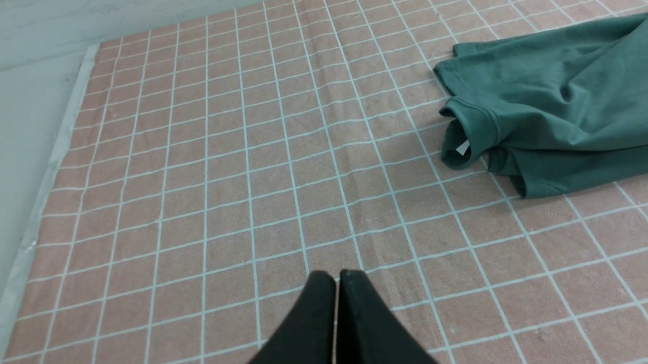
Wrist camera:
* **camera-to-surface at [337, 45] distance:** 0.650 m.
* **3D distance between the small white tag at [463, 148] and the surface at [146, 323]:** 0.325 m.
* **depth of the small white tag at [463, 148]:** 0.423 m.
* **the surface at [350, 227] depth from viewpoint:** 0.438 m.
